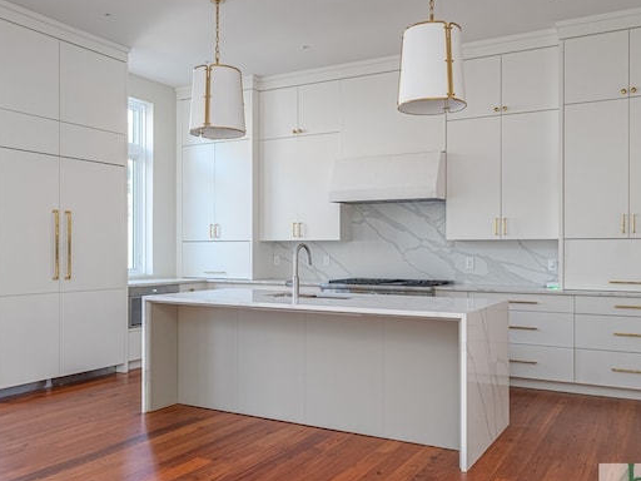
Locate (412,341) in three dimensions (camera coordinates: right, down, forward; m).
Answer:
(0.50, 0.55, 3.35)

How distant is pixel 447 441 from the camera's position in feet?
10.6

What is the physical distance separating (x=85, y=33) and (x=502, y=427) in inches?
166

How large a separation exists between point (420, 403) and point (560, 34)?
10.0 ft

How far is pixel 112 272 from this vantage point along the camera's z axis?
5151 millimetres

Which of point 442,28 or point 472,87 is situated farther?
point 472,87

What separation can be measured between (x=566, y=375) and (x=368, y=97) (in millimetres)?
2885

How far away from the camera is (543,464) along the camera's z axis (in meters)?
3.00

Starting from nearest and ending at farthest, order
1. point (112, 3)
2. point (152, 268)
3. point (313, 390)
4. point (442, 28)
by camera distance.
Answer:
point (442, 28) → point (313, 390) → point (112, 3) → point (152, 268)

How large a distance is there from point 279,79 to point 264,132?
1.74ft

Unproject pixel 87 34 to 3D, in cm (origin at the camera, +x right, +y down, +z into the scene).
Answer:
(-185, -163, 493)

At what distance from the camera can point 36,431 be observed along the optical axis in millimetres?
3577

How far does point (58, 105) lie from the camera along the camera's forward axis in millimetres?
4716

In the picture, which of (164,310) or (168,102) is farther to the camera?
(168,102)

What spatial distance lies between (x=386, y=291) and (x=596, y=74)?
7.56 feet

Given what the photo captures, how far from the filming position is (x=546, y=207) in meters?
4.83

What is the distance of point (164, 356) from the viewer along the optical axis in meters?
4.07

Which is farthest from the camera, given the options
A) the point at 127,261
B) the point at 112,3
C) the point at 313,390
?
the point at 127,261

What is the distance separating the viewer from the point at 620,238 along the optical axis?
4.43m

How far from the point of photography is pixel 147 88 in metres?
6.21

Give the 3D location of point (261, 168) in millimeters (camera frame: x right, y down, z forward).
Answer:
(-595, -721, 6194)

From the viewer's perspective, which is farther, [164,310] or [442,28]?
[164,310]

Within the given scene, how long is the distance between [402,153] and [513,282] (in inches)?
57.8
